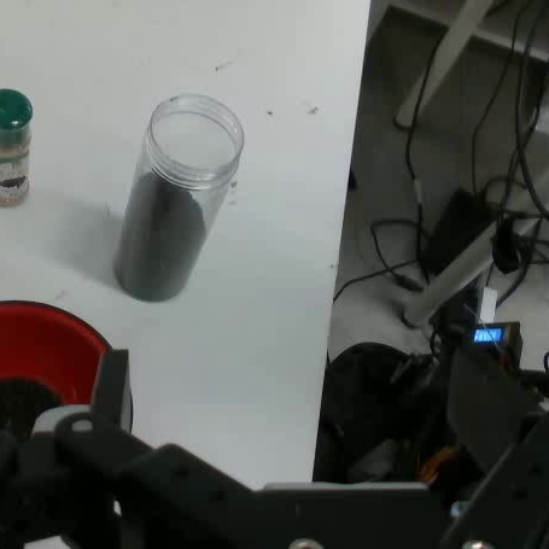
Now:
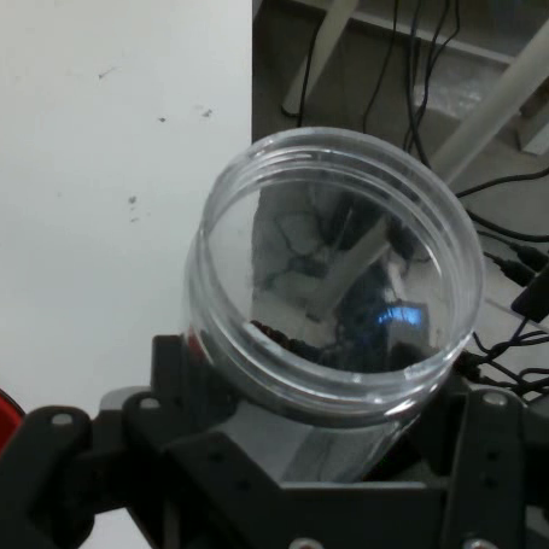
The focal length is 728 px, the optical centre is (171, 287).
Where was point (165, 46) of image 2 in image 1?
[281, 45]
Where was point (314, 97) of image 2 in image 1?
[428, 110]
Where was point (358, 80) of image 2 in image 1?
[476, 97]
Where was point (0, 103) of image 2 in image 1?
[124, 86]
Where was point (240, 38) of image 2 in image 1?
[354, 42]
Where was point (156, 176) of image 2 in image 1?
[258, 165]
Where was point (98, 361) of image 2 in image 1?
[186, 324]
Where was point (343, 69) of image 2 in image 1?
[460, 85]
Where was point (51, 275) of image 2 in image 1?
hidden
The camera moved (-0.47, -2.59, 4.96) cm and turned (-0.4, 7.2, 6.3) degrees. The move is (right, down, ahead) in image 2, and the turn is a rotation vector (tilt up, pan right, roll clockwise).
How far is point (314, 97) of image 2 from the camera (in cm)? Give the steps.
Same point in image 1: (428, 110)
Lens distortion: small
Without the rotation = (428, 110) rotated by (0.4, -7.2, -6.3) degrees = (309, 89)
Shift in y = 89 − 97 = -8 px, too small to triangulate
Depth by eye ≈ 150.5 cm
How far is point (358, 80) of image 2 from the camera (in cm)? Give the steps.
Same point in image 1: (476, 97)
Lens distortion: small
Without the rotation = (476, 97) rotated by (0.4, -7.2, -6.3) degrees = (352, 73)
Shift in y = 73 − 80 = -7 px, too small to triangulate
Depth by eye ≈ 156.1 cm
